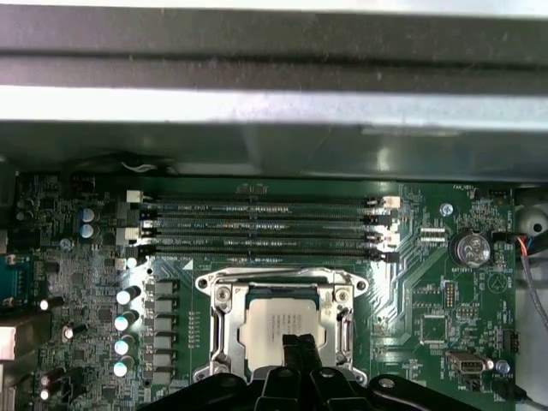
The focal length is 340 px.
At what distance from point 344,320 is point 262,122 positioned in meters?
0.165

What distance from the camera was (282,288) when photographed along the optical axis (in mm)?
198

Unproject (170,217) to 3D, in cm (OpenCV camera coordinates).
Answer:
(-6.0, 0.4, 20.0)

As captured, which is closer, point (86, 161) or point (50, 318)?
point (86, 161)

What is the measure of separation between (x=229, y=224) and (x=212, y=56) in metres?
0.149

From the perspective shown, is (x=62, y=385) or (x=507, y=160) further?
(x=62, y=385)

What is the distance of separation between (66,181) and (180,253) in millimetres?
73

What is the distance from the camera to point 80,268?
20.1cm

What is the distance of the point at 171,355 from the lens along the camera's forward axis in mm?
195

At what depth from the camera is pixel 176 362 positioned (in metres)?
0.200

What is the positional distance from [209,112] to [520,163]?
150mm

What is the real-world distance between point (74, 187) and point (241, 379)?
0.157 m

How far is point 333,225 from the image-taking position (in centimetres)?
20.2

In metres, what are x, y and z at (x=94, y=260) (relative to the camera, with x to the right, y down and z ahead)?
(-0.106, 0.030, 0.201)

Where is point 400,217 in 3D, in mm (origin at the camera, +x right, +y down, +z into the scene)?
(77, 5, 205)

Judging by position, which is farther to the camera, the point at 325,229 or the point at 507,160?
the point at 325,229

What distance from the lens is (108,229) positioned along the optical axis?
202 mm

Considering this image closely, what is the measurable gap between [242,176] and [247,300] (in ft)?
0.237

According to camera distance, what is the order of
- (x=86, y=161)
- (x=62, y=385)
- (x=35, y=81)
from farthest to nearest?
(x=62, y=385), (x=86, y=161), (x=35, y=81)

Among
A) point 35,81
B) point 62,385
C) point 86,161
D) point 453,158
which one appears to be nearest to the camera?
point 35,81

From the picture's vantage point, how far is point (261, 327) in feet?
0.637

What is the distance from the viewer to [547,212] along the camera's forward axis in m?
0.222

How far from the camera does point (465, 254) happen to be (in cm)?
19.9
